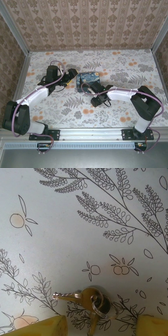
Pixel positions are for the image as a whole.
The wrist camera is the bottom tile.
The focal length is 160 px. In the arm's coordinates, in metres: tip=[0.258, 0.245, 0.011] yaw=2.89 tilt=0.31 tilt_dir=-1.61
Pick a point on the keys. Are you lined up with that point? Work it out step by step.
Keys: pixel (92, 303)
Going straight down, the gripper lands at: (102, 321)
Error right in the image ≈ -0.005 m
Error up in the image ≈ 0.012 m
Image right, in the arm's axes = (cos(yaw), sin(yaw)) = (cos(2.89), sin(2.89)) = (-0.969, 0.249)
Image up, in the arm's axes = (-sin(yaw), cos(yaw)) = (-0.249, -0.969)
Move = error right · image right + error up · image up = -0.005 · (-0.969, 0.249) + 0.012 · (-0.249, -0.969) = (0.002, -0.013) m
Goal = tip + move = (0.258, 0.245) + (0.002, -0.013) = (0.260, 0.232) m
Length of the move = √(0.002² + (-0.013)²) = 0.013 m
Lined up (within 0.02 m)? 0.013 < 0.02, so yes
